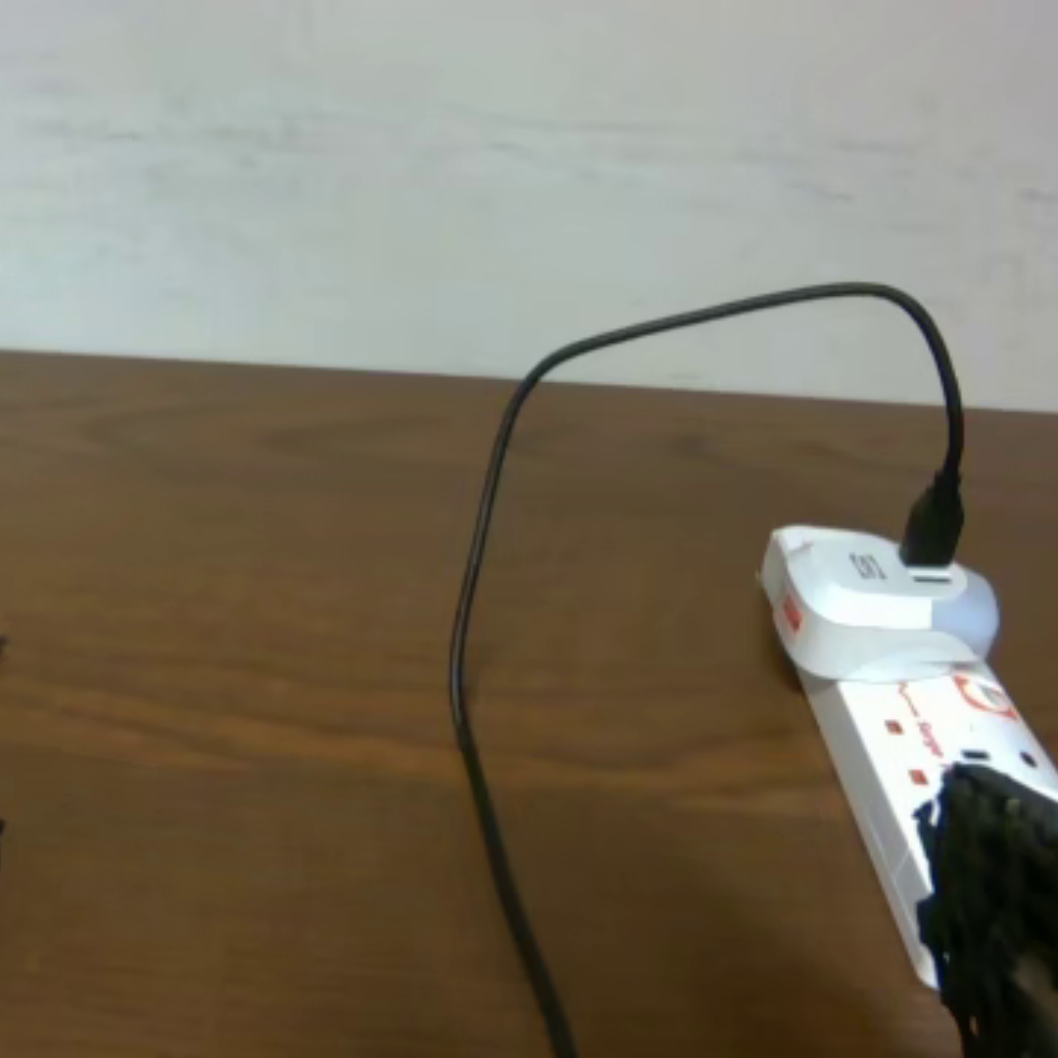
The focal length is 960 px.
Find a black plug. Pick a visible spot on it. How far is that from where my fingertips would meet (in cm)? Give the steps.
Where the fingertips would meet: pixel (427, 875), depth ~ 9.5 cm
Black plug: pixel (930, 539), depth ~ 34.7 cm
Ahead = object depth - fingertip depth = 34.7 - 9.5 = 25.2 cm
Right of the fingertips ~ 18.3 cm
Down from the fingertips ~ -3.0 cm
Straight-line distance = sqrt(ahead**2 + right**2 + down**2) = sqrt(25.2**2 + 18.3**2 + (-3.0)**2) = 31.3 cm
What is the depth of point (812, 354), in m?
0.592
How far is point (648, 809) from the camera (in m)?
0.313
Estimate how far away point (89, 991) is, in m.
0.256
